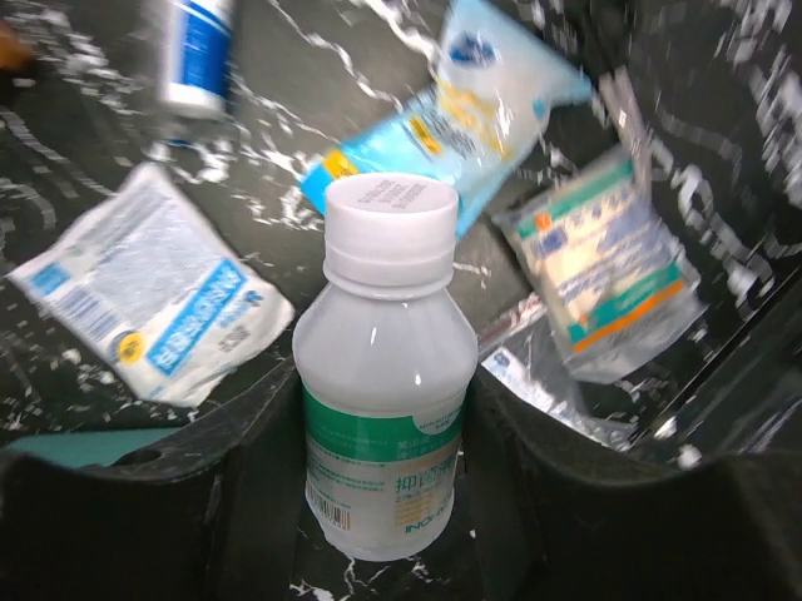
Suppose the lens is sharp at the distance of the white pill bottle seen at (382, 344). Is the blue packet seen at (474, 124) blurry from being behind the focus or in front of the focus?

behind the focus

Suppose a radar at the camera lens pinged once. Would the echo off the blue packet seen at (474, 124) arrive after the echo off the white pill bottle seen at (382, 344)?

yes

